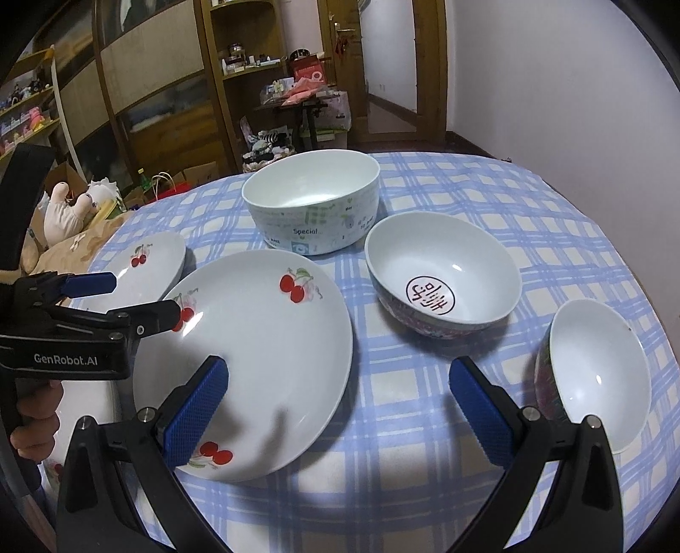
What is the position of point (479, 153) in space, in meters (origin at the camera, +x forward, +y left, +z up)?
(1.464, -0.968, 0.885)

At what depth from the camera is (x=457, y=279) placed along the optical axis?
0.664 feet

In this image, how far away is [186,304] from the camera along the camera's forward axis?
216 mm

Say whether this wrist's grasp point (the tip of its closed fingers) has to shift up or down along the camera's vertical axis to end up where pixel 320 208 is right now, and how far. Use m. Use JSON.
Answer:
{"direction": "up", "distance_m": 0.097}

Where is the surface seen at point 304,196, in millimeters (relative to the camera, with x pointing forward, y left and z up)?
(334, 46, 113)

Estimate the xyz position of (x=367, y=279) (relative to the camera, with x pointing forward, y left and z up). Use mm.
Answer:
(219, -24, 2)

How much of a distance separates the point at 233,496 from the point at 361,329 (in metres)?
0.15

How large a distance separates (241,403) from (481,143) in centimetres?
195.1

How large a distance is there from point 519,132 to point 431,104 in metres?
0.84

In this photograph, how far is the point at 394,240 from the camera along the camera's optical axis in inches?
8.00

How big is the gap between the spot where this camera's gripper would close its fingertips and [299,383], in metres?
0.06

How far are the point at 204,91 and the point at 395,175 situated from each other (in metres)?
1.32

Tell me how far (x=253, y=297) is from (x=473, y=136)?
195.6cm

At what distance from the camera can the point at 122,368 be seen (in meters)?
0.08

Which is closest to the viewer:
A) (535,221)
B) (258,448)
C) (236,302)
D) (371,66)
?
(258,448)

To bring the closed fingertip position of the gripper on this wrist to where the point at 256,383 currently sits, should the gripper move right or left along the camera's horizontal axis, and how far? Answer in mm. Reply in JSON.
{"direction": "left", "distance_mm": 61}

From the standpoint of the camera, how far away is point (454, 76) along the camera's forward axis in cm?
140.2

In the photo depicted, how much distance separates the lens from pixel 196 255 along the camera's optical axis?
0.28 meters

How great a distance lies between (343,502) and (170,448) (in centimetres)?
11.2

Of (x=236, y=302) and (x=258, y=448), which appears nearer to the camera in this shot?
(x=258, y=448)

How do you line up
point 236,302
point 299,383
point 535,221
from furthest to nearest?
1. point 535,221
2. point 236,302
3. point 299,383

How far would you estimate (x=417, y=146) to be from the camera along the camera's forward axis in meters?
1.78

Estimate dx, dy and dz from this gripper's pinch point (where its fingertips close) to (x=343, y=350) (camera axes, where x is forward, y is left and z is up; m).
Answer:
(0.026, -0.001, -0.005)

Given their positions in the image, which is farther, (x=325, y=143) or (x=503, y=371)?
(x=325, y=143)

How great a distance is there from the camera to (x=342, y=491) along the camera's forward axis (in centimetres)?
11.9

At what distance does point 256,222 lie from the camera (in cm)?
24.4

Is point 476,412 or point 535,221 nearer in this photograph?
point 476,412
